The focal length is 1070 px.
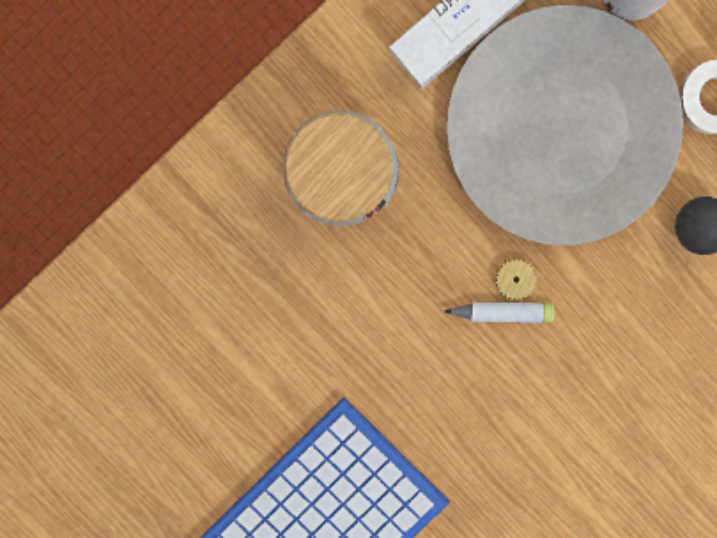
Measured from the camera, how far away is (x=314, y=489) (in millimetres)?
917

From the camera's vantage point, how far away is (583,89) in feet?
2.931

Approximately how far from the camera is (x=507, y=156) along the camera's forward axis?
90.1cm

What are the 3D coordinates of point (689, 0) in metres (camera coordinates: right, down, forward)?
(0.275, -0.223, 0.888)

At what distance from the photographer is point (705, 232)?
853mm

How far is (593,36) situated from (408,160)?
0.601 ft

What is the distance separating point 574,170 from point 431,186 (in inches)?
4.78

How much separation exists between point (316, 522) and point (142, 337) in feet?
0.716

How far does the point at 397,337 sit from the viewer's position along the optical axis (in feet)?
3.020

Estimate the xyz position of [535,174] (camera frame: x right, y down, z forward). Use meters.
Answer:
(0.149, -0.080, 0.900)

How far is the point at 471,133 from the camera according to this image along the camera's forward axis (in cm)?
89.2

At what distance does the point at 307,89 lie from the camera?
91.0 cm

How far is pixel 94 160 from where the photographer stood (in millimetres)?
1839

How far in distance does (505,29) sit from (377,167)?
185mm

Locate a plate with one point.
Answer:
(565, 124)
